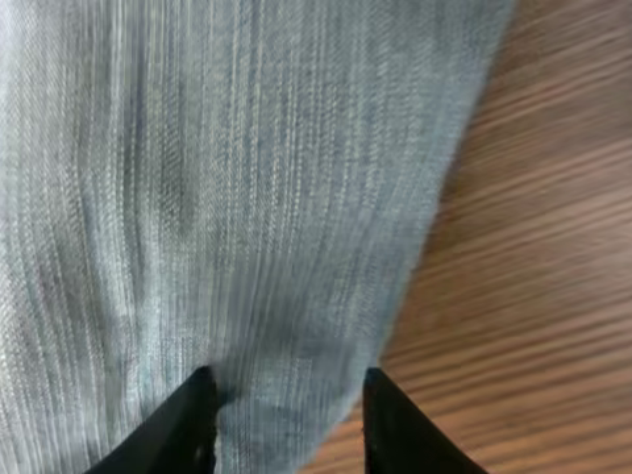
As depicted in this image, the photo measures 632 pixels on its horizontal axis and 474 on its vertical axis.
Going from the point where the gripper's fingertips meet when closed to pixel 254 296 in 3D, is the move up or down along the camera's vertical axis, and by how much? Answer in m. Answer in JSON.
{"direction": "up", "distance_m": 0.019}

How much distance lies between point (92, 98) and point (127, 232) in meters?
0.031

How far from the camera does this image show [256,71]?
9.0cm

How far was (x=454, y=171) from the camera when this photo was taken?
0.339ft

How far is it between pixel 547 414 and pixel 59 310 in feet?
0.473

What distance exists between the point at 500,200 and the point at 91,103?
97 millimetres

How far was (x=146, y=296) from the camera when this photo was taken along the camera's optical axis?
4.14 inches

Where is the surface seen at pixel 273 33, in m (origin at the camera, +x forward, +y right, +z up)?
(0.088, -0.009, 0.042)

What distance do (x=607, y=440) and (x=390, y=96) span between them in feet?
0.425

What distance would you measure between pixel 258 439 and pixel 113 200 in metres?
0.075

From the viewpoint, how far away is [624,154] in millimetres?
103

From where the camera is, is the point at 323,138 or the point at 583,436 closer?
the point at 323,138

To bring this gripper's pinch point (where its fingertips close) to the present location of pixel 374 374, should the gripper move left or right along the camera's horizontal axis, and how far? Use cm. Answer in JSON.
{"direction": "right", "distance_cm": 1.8}

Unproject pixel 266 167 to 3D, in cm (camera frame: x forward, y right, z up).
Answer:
(9.6, -1.1, 1.6)

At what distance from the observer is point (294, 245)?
4.01 inches

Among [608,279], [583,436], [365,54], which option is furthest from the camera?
[583,436]

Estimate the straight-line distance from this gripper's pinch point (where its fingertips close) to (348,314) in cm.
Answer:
2.7

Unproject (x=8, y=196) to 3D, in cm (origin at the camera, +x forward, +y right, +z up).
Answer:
(9.5, -7.2, 0.9)

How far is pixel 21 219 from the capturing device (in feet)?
0.319

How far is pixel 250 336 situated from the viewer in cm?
10.9

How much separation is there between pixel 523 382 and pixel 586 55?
3.50 inches

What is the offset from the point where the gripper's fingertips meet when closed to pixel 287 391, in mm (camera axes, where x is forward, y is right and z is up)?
(21, -2, -8)

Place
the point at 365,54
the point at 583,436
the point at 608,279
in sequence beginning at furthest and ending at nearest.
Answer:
the point at 583,436
the point at 608,279
the point at 365,54

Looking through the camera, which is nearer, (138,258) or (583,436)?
(138,258)

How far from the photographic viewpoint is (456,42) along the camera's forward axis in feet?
0.303

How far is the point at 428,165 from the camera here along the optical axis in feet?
0.334

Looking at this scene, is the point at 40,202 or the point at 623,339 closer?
the point at 40,202
